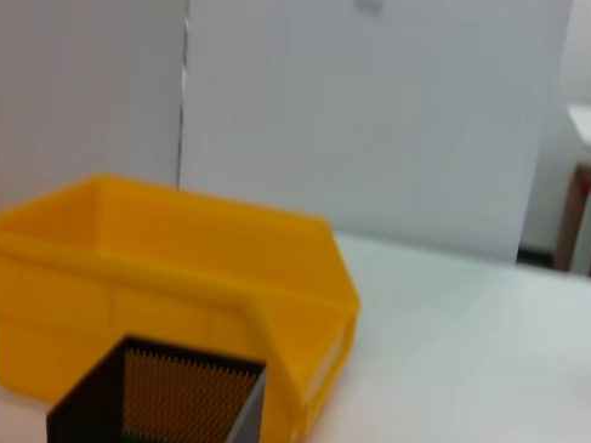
- what depth is the point at [448, 221] at
- Its depth is about 82.5cm.
- what depth is the yellow bin at [168, 283] at
- Its depth is about 41.2cm.
- what depth is the point at [543, 415] at
- Its depth is about 53.0cm.
